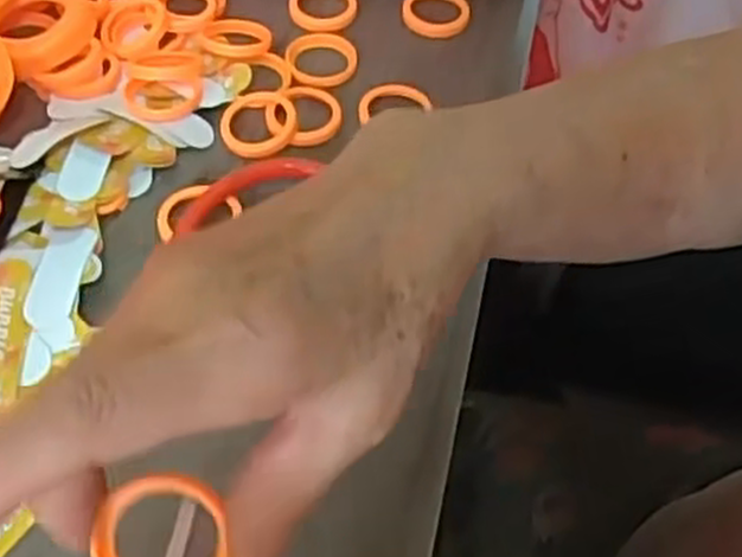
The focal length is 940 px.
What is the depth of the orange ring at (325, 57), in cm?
46.9
